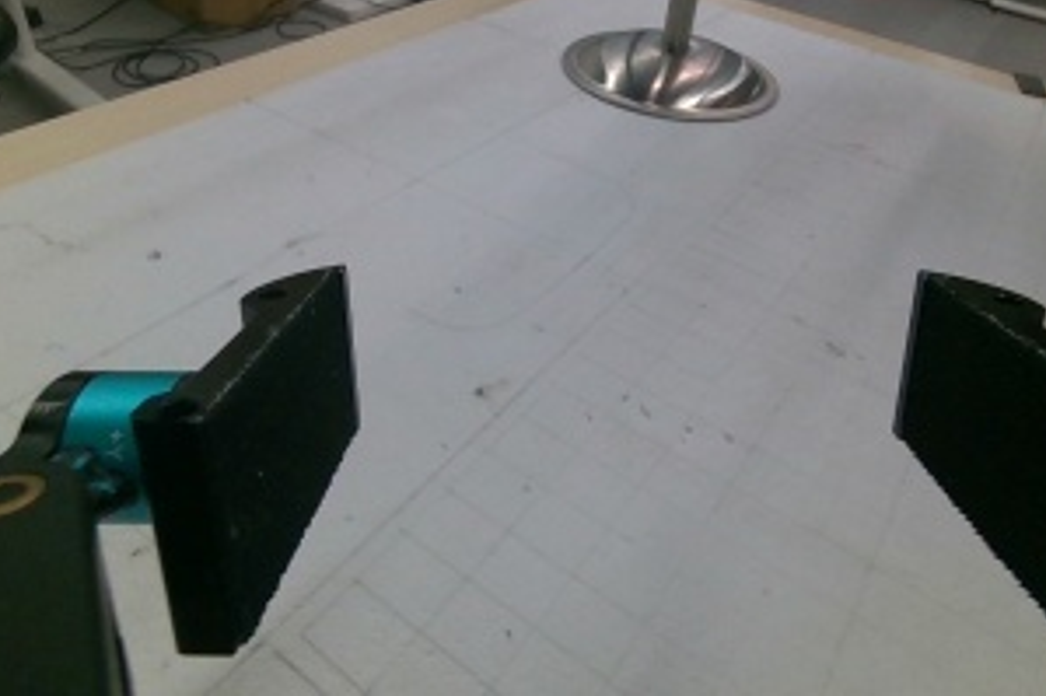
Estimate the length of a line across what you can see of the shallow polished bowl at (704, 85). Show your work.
Actual size ~ 14.4 cm
Opposite edges: (564, 57), (774, 92)
Apparent size = sqrt((774 - 564)**2 + (92 - 57)**2) = 213 px
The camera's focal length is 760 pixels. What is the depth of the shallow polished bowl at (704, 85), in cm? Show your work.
Distance = focal length * actual size / apparent size = 760 * 14.4 / 213 = 51.4 cm
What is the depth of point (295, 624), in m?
0.20
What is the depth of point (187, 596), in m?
0.07
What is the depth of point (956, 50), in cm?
265.7
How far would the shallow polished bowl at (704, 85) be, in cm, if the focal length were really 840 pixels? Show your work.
Distance = focal length * actual size / apparent size = 840 * 14.4 / 213 = 56.8 cm
